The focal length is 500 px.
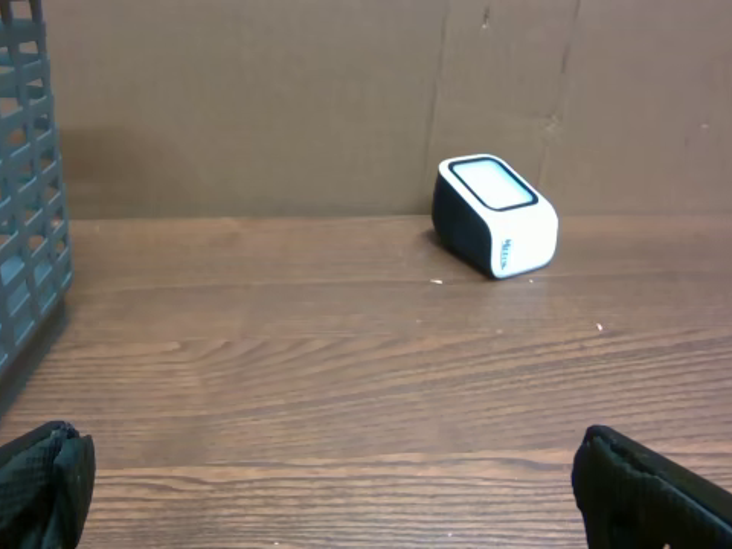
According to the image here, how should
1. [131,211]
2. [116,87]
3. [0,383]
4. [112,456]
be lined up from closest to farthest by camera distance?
[112,456], [0,383], [116,87], [131,211]

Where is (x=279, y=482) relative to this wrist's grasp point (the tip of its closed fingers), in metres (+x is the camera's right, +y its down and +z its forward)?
(-0.040, 0.087, 0.188)

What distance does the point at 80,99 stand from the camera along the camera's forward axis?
0.527 meters

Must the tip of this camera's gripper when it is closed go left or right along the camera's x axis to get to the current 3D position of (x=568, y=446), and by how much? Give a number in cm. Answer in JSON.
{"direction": "right", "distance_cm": 13.7}

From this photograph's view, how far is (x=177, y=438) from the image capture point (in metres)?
0.303

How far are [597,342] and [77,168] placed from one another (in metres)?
0.582

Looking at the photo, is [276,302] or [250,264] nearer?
[276,302]

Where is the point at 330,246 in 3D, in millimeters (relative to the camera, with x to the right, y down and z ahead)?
(-41, -31, 550)

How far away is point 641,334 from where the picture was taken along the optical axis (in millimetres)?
438

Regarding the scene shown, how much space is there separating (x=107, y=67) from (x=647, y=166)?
65.9cm

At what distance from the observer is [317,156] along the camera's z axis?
0.595 meters

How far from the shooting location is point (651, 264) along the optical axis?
1.814 feet

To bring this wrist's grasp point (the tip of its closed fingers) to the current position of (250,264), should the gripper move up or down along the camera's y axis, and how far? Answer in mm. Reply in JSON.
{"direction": "up", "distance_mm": 44}

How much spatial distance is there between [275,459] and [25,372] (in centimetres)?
19.9

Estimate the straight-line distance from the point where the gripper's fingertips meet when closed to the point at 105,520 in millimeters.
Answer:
226

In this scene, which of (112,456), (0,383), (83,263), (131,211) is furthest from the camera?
(131,211)

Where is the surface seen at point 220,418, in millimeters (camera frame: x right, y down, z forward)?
(-97, 96, 321)

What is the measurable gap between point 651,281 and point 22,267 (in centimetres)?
55.2

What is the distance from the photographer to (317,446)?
30.8 cm

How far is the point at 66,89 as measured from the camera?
0.520 meters

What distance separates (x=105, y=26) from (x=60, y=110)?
0.109 m

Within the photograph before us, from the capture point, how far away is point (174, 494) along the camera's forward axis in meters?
0.269

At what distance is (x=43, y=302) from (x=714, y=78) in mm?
738

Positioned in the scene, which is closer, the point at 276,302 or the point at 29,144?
the point at 29,144

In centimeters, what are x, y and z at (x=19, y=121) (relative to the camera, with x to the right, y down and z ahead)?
(-21.5, -9.5, 28.6)

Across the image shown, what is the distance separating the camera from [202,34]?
51.4 centimetres

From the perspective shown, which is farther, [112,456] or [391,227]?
[391,227]
